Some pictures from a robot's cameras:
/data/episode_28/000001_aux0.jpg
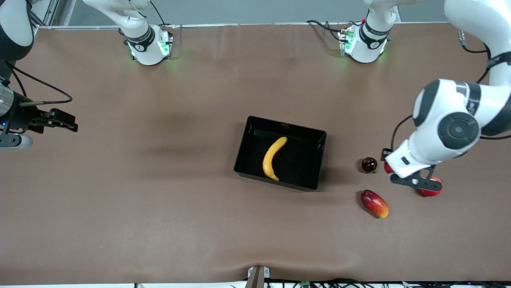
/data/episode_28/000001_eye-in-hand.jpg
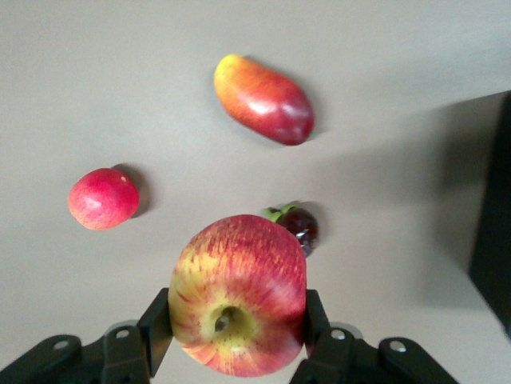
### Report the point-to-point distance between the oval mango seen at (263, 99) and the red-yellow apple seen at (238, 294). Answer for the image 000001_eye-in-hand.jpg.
221 mm

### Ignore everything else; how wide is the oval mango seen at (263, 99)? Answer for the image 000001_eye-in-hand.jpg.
62 mm

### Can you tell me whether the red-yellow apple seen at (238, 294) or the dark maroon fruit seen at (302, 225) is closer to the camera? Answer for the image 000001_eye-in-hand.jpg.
the red-yellow apple

